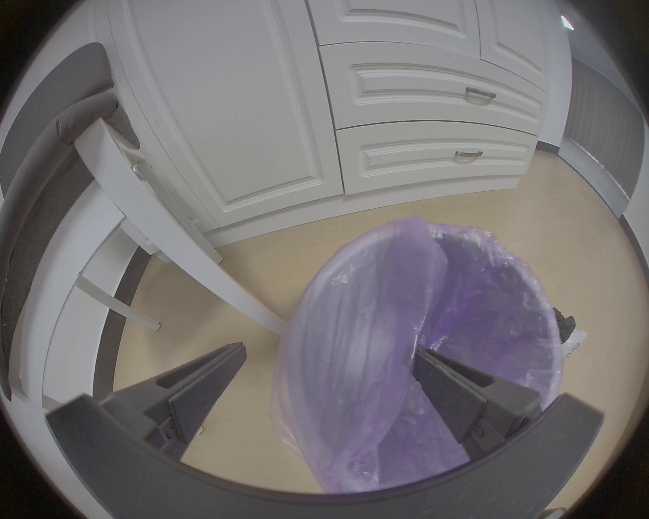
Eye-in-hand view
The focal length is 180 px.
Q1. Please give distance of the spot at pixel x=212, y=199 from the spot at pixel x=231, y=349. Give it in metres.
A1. Looks like 0.486 m.

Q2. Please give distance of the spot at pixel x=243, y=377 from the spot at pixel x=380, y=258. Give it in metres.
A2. Looks like 0.379 m.

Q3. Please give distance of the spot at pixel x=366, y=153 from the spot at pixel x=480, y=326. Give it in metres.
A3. Looks like 0.421 m.

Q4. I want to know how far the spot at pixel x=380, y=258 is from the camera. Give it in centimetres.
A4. Around 15.5 cm.

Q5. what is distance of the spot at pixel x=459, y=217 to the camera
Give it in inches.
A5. The depth is 18.0 in.

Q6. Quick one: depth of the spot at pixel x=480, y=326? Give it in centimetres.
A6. The spot at pixel x=480, y=326 sits about 14.3 cm away.

